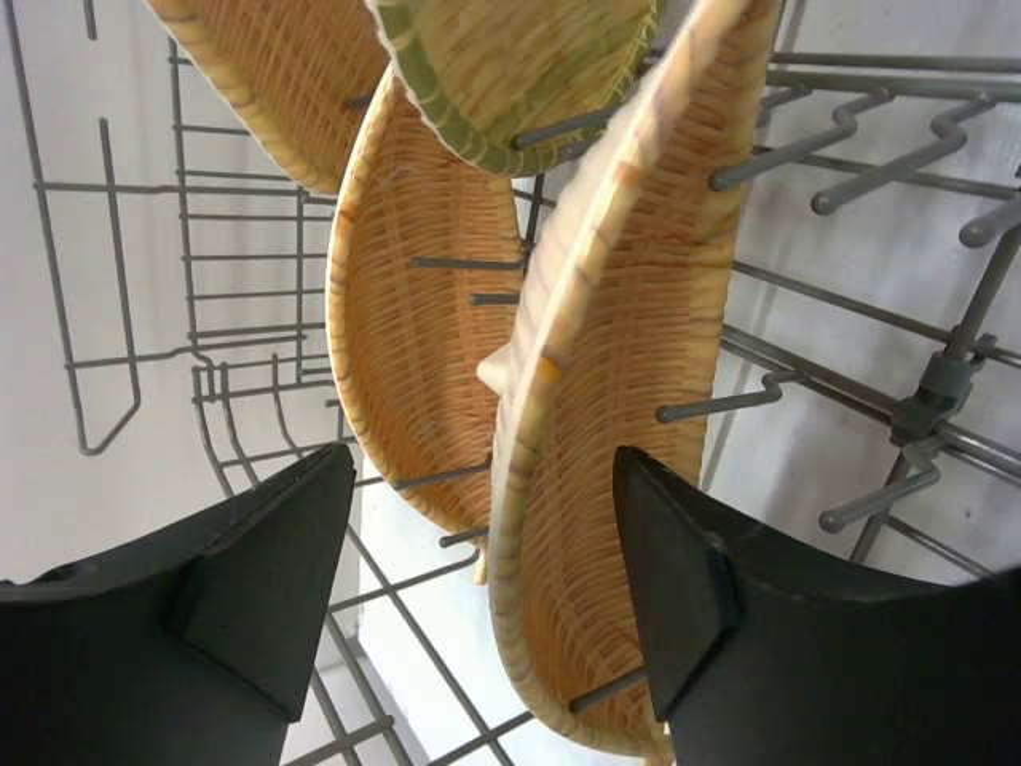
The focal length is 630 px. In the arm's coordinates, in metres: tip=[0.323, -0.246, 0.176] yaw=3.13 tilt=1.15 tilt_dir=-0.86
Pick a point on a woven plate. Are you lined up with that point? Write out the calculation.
Woven plate: pixel (289, 63)
Where the gripper would land if it went straight down: (680, 427)
Gap right in the picture ~ -0.130 m
Gap up in the picture ~ 0.128 m
Picture right, in the arm's axes = (cos(yaw), sin(yaw)) = (cos(3.13), sin(3.13)) = (-1.000, 0.012)
Picture up, in the arm's axes = (-sin(yaw), cos(yaw)) = (-0.012, -1.000)
Move = gap right * picture right + gap up * picture up = -0.130 * (-1.000, 0.012) + 0.128 * (-0.012, -1.000) = (0.128, -0.130) m
Target = tip + move = (0.323, -0.246) + (0.128, -0.130) = (0.451, -0.376) m
Distance to move = sqrt(0.128**2 + (-0.130)**2) = 0.182 m
Lined up (within 0.02 m)? 0.182 >= 0.02, so no
